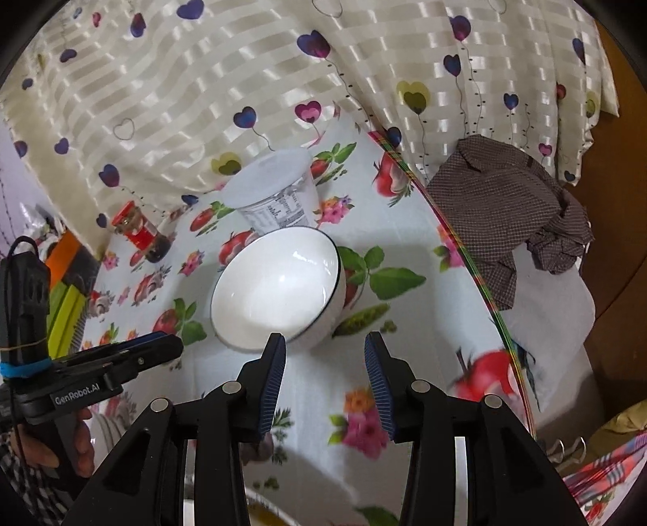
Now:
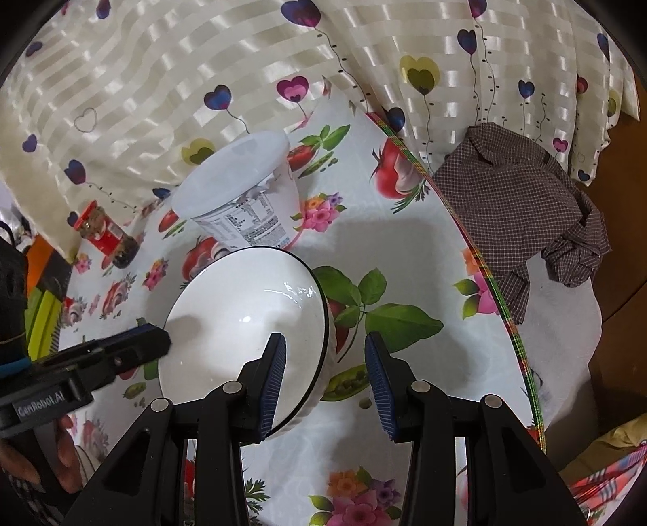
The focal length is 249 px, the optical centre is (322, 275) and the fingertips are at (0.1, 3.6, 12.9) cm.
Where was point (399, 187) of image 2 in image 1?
[393, 188]
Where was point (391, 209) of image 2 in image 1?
[387, 204]
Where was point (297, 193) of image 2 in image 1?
[317, 194]
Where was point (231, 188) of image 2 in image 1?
[273, 184]
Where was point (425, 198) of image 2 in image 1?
[411, 194]
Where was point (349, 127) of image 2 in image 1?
[355, 144]
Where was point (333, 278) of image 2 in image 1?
[345, 253]
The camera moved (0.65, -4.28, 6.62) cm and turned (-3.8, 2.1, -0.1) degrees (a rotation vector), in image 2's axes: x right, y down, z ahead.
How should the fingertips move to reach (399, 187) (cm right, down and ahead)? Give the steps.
Same point in image 1: (393, 188)
Lens distortion: too large to triangulate
Estimated depth ≈ 19.9 cm
Right of the camera ≈ 6.6 cm
Down from the camera ≈ -7.5 cm
Offset = (right, down, depth) − fingertips = (6.6, -7.5, 19.9) − (0.1, 3.6, 12.9) = (6.5, -11.1, 7.0) cm
Would closing now pinch that exact spot? no
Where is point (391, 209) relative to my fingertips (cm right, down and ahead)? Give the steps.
Same point in image 1: (387, 204)
Lens distortion: too large to triangulate
Estimated depth ≈ 20.2 cm
Right of the camera ≈ 5.9 cm
Down from the camera ≈ -5.6 cm
Offset = (right, down, depth) − fingertips = (5.9, -5.6, 20.2) − (0.1, 3.6, 12.9) = (5.8, -9.2, 7.3) cm
Would closing now pinch that exact spot? no
